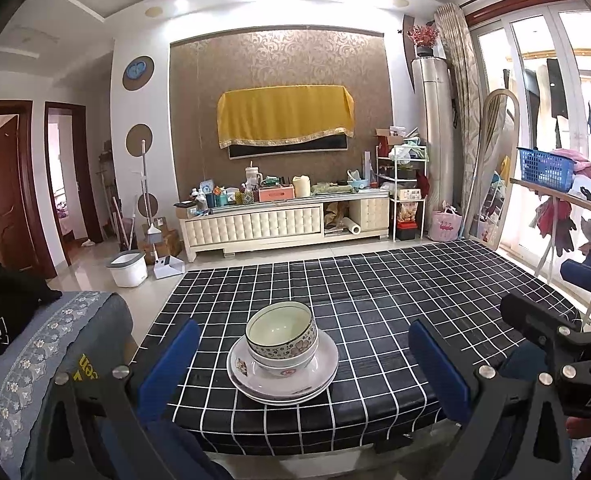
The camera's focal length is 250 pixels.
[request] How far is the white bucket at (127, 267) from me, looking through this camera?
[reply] 1448 mm.
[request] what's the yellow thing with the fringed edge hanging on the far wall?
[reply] it's a yellow cloth draped over the top of what looks like a wall-mounted tv.
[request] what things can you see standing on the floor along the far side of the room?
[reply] there's a long cream cabinet, a white shelf rack, a tall silver cylindrical unit, a pink bag or basket, and a white bucket.
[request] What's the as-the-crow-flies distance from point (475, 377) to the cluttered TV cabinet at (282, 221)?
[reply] 1835 mm.
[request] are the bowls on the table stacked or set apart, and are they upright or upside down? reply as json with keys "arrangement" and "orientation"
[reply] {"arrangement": "stacked", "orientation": "upright"}
